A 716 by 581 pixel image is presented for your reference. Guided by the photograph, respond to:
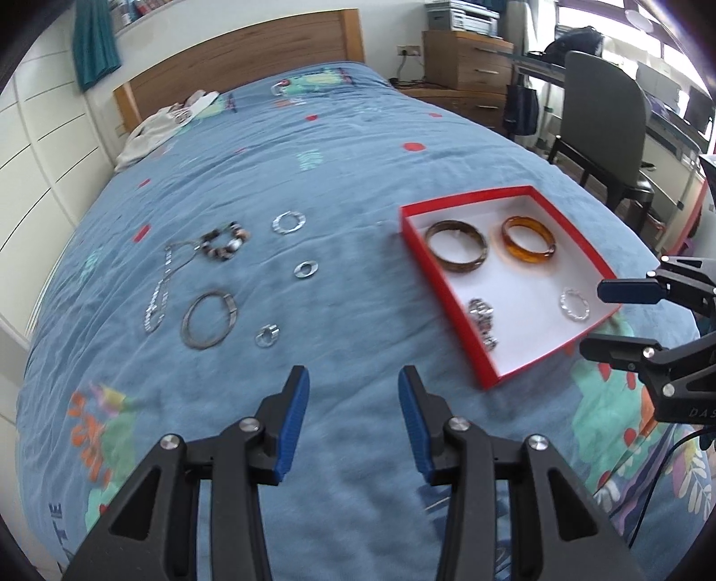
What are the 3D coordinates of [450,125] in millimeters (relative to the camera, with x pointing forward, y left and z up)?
(566, -244, 447)

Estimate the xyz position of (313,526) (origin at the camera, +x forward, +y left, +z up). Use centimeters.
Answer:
(15.0, 3.0, -16.6)

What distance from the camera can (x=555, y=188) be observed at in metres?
0.353

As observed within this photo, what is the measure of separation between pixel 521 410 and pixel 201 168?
2.380 feet

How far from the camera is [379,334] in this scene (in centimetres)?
23.4

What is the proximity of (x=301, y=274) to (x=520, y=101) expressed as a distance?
173.9cm

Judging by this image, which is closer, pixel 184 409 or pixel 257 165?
pixel 184 409

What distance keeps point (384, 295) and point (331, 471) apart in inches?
6.33

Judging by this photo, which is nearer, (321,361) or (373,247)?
(321,361)

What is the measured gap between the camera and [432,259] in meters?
0.242

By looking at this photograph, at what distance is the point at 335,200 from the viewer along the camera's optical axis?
0.362 meters

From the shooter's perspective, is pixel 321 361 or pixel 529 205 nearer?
pixel 321 361

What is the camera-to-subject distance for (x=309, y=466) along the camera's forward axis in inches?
7.04

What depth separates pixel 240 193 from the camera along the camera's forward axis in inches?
16.03

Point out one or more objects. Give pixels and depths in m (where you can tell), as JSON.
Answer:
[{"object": "chain", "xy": [159, 290]}, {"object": "white garment", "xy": [166, 122], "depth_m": 0.870}, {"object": "chair", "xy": [599, 111]}, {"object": "silver bangle", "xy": [231, 308]}, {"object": "amber bangle", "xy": [530, 254]}, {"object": "flat silver hoop", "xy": [288, 221]}]

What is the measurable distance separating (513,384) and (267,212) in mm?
360

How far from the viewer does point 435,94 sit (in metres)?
1.233

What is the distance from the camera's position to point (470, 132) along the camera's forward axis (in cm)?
53.4
